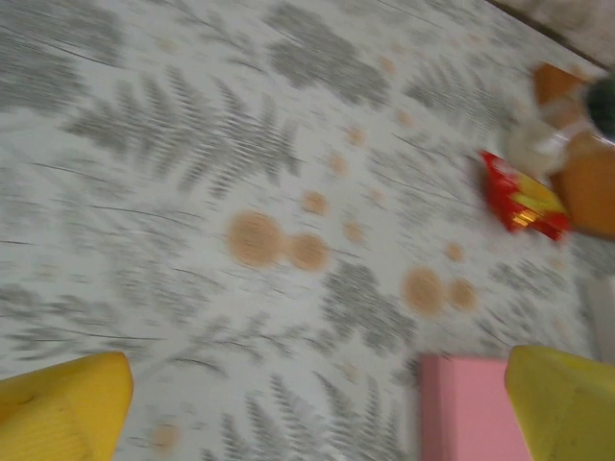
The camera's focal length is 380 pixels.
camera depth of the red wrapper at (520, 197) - 34.2 cm
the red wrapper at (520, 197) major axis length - 8.8 cm
